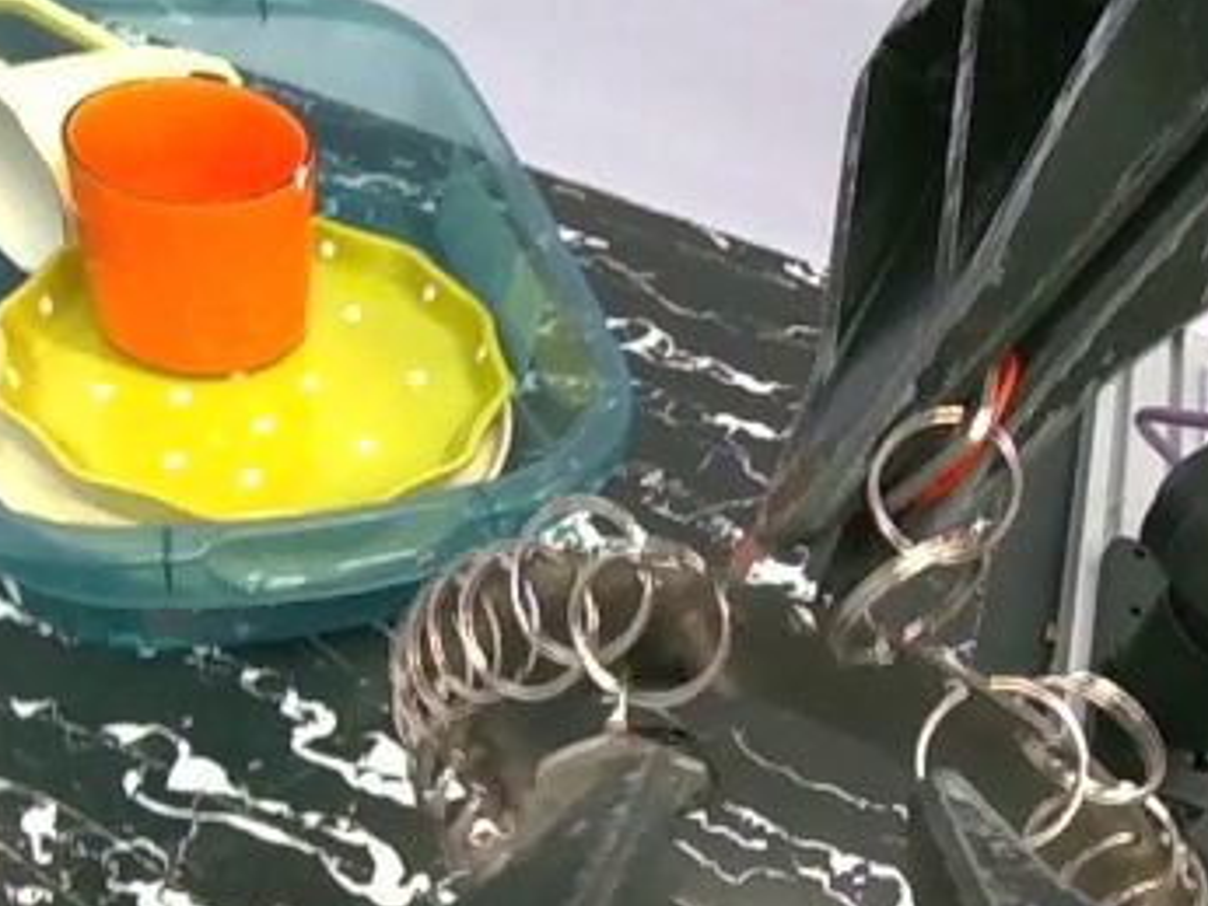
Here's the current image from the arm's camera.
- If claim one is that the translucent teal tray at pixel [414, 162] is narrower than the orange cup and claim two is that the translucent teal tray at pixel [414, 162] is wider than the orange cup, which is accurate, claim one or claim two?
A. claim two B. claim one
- A
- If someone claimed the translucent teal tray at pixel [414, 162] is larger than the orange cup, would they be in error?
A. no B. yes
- A
